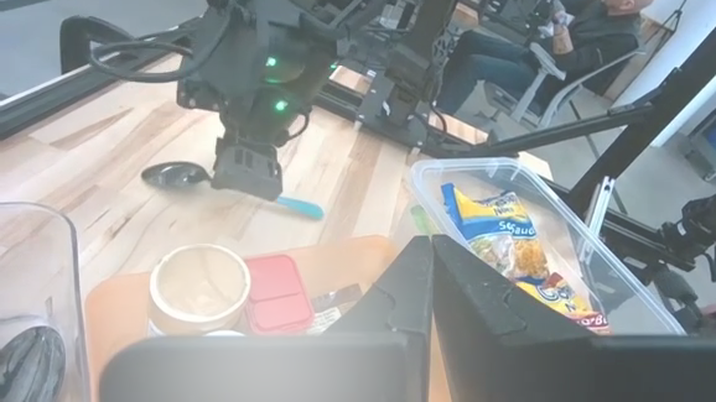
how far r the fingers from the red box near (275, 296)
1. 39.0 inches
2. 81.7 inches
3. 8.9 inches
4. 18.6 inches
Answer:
3
